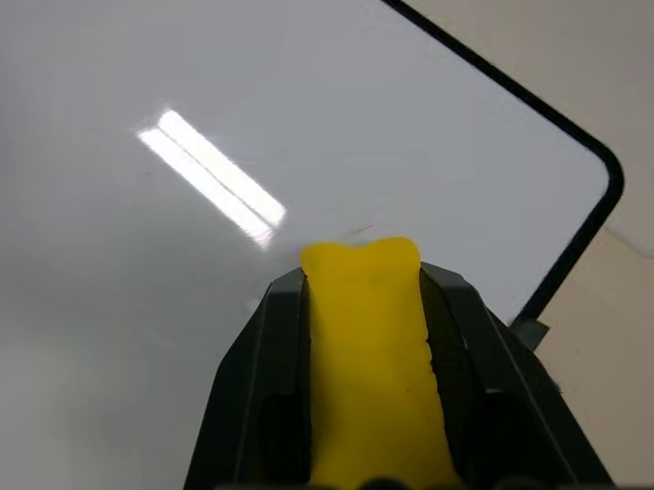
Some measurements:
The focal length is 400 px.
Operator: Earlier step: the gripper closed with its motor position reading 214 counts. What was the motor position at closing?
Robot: 214 counts
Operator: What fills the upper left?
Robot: a glossy white board
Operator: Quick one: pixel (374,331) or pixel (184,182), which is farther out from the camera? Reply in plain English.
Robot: My answer is pixel (184,182).
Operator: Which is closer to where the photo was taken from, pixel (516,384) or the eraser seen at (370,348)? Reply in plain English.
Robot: It's pixel (516,384).
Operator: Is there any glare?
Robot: yes, two bright parallel streaks
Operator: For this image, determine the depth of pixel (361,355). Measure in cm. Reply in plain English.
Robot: About 8.4cm from the camera.
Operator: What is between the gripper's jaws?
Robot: a soft-looking yellow object
